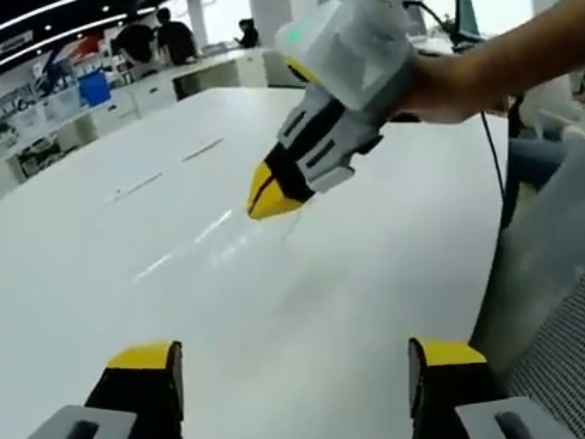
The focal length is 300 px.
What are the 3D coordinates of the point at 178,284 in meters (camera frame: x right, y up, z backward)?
(-0.126, -0.073, -0.312)

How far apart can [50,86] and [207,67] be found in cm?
427.2

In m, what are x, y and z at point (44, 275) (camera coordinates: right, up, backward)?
(-0.381, -0.093, -0.338)

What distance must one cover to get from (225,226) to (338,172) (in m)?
0.217

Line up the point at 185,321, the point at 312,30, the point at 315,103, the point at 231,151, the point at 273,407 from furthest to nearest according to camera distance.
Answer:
the point at 231,151 > the point at 185,321 > the point at 315,103 > the point at 273,407 > the point at 312,30

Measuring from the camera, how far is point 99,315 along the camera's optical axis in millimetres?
278

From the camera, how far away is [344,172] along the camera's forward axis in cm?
21.7

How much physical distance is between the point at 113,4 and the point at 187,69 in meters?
4.615

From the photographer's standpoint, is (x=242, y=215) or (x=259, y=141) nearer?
(x=242, y=215)

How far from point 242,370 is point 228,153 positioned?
1.506 feet

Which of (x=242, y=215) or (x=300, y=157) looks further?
(x=242, y=215)

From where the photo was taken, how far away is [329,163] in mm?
212

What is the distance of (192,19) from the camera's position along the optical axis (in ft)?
17.180

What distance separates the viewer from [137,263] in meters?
0.347

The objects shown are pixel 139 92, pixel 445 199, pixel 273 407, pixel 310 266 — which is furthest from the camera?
pixel 139 92

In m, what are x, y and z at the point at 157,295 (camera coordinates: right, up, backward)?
(-0.149, -0.086, -0.300)

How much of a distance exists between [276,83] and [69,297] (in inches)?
180.11

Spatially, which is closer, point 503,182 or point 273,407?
point 273,407

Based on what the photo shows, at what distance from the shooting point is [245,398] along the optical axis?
204 millimetres

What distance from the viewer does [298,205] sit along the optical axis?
0.241 m

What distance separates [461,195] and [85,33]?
7.210 m

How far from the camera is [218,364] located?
0.754 ft

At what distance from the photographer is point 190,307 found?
0.285 m
